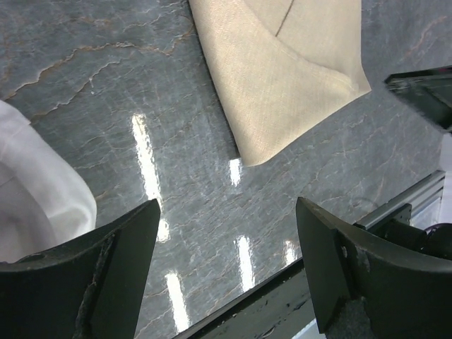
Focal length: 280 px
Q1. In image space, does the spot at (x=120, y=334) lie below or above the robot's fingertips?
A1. Below.

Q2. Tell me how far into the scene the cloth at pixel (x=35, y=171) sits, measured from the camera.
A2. 16.7 cm.

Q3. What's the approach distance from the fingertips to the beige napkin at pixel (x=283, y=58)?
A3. 20.3 cm.

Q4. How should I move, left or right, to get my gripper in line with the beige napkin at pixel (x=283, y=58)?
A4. Right.

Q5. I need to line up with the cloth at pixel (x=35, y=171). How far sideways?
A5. 11.7 cm left.

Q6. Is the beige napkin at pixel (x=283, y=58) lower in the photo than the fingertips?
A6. No.

